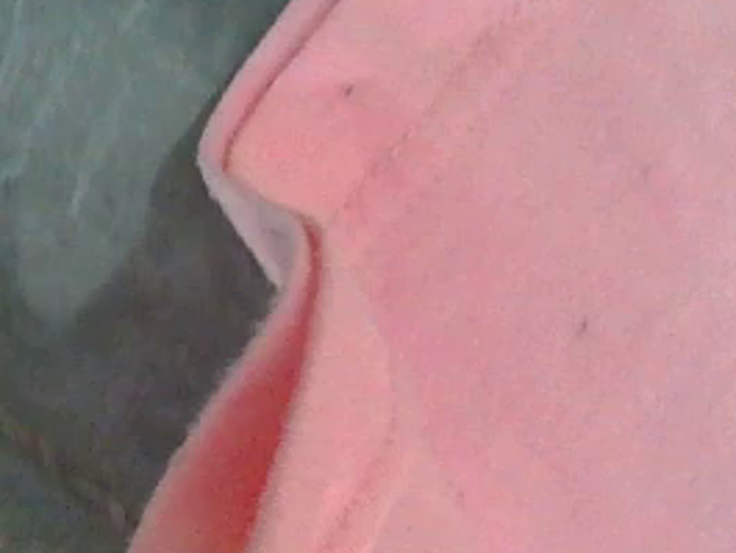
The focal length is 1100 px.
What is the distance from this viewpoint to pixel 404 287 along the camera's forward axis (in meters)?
0.147

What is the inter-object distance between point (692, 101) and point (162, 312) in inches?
3.21

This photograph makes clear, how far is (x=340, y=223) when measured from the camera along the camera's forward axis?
142 mm

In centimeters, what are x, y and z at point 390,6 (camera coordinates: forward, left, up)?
(14.1, -0.2, 3.3)

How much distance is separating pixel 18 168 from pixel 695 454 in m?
0.106

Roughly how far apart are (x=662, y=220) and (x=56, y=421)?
3.51 inches

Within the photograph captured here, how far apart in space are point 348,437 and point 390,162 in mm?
36

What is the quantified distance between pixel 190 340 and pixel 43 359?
0.018 meters

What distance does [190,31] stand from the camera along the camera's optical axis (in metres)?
0.130

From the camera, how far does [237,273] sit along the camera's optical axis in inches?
5.26

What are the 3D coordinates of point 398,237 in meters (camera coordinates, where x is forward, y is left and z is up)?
(0.146, -0.004, 0.005)

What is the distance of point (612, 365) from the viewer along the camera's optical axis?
0.527 feet

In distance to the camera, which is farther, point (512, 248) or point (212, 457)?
point (512, 248)

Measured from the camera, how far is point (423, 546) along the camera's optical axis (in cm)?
14.8

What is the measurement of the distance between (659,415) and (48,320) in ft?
0.294

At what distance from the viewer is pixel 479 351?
0.152 metres

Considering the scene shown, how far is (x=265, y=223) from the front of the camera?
0.133 m

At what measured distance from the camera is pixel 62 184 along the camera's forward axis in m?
0.124

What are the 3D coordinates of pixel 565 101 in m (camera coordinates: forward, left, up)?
(0.155, -0.026, 0.023)
